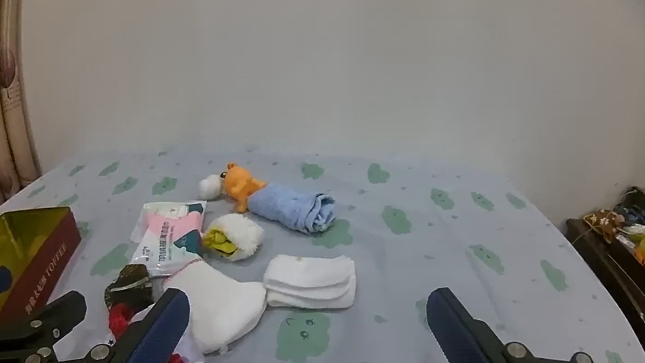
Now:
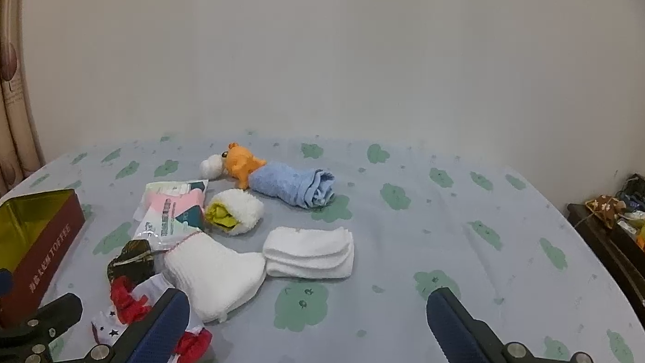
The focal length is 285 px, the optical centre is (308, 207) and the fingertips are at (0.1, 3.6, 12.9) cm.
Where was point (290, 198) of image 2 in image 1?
[291, 223]
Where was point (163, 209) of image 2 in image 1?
[160, 232]
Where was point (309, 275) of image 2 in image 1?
[311, 306]
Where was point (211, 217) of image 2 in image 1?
[210, 242]
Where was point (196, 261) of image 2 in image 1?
[195, 289]
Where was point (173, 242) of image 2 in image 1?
[171, 268]
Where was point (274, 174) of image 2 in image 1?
[274, 197]
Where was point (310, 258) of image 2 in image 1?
[312, 288]
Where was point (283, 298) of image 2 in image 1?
[284, 328]
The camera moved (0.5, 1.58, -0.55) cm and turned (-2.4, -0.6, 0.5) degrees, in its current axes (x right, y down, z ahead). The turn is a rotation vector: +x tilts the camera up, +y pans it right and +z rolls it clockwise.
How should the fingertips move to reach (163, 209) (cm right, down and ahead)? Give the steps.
Match in image 1: (160, 232)
Lens distortion: too large to triangulate
Depth by eye ≈ 29.7 cm
Right of the camera ≈ -16.7 cm
Down from the camera ≈ 0.2 cm
Offset = (right, down, depth) − fingertips = (-16.7, 0.2, 29.7) − (0.1, 3.6, 12.9) = (-16.8, -3.4, 16.8) cm
Between the fingers? no
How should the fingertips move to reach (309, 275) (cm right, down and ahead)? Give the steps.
Match in image 1: (311, 306)
Lens distortion: too large to triangulate
Depth by eye ≈ 25.4 cm
Right of the camera = (x − centre x) × depth ÷ focal length = (309 − 308) × 25.4 ÷ 285 = 0.1 cm
Down from the camera = (y − centre y) × depth ÷ focal length = (275 − 207) × 25.4 ÷ 285 = 6.1 cm
Offset = (right, down, depth) − fingertips = (0.1, 6.1, 25.4) − (0.1, 3.6, 12.9) = (0.0, 2.5, 12.5) cm
Between the fingers? no
